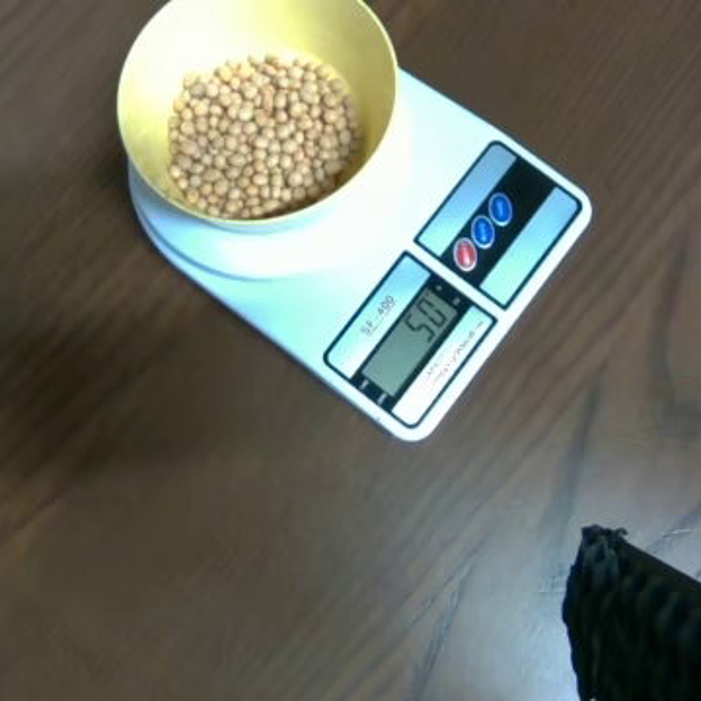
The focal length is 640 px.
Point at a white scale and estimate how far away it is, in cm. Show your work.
Position in the image: (392, 289)
Edges: (260, 328), (437, 94)
Size in pixels = √((437 - 260)² + (328 - 94)²) = 293 px
Actual size ≈ 15.0 cm
Distance from the camera = focal length · actual size / size in pixels = 640 · 15.0 / 293 = 32.8 cm
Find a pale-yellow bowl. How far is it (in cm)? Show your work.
Position in the image: (201, 32)
Edges: (119, 115), (392, 115)
Size in pixels = 392 - 119 = 273 px
Actual size ≈ 11.7 cm
Distance from the camera = focal length · actual size / size in pixels = 640 · 11.7 / 273 = 27.4 cm
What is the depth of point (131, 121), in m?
0.273
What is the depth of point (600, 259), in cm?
31.5
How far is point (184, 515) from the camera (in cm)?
31.1
